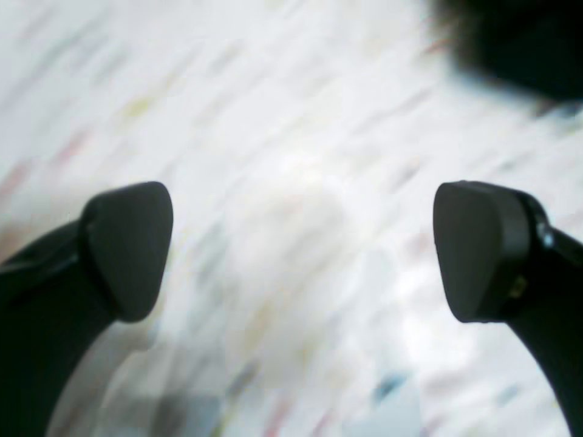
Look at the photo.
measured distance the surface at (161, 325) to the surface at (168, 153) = 7 centimetres
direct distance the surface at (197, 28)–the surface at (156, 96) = 4 centimetres
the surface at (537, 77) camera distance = 17 centimetres
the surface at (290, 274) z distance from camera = 15 centimetres
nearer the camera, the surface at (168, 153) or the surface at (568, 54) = The surface at (168, 153)
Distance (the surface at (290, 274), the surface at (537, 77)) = 17 centimetres
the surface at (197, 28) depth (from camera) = 16 centimetres
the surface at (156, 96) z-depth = 15 centimetres
